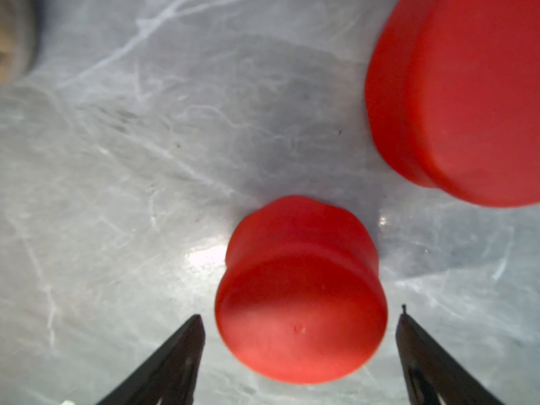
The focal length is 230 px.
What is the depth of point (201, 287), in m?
0.118
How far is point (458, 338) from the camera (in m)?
0.123
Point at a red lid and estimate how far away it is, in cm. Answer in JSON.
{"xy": [301, 313], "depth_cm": 8.4}
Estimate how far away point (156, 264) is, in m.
0.114
